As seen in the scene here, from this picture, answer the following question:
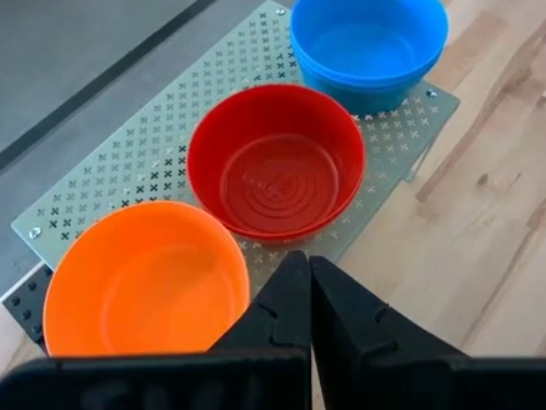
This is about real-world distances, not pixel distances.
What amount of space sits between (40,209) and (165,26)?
5.432 ft

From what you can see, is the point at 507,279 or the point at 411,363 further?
the point at 507,279

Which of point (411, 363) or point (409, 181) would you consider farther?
point (409, 181)

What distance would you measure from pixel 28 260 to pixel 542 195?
1.479m

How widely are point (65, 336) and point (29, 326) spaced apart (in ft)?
0.774

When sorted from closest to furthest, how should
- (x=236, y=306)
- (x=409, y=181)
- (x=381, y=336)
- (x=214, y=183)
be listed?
(x=381, y=336) < (x=236, y=306) < (x=214, y=183) < (x=409, y=181)

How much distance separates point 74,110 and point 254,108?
1.580 meters

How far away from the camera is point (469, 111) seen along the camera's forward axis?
47.5cm

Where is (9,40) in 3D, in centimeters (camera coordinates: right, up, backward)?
(-118.8, 74.1, -180.8)

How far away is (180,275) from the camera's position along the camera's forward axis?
0.263 metres

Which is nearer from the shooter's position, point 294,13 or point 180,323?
point 180,323

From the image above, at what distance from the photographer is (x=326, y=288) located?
0.084 metres

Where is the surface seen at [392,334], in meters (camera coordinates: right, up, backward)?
(0.019, -0.021, -0.065)

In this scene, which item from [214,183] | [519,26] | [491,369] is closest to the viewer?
[491,369]

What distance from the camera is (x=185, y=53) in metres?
1.680

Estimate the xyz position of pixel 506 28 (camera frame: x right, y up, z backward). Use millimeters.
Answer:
(302, 229, -514)

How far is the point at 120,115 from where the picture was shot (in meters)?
1.592

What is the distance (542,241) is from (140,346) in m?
0.398

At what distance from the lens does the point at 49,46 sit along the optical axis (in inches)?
69.67

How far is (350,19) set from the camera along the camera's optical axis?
0.333m

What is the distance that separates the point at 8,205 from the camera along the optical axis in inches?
57.58

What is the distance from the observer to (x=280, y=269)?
9.3cm

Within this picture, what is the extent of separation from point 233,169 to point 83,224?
12.2 centimetres
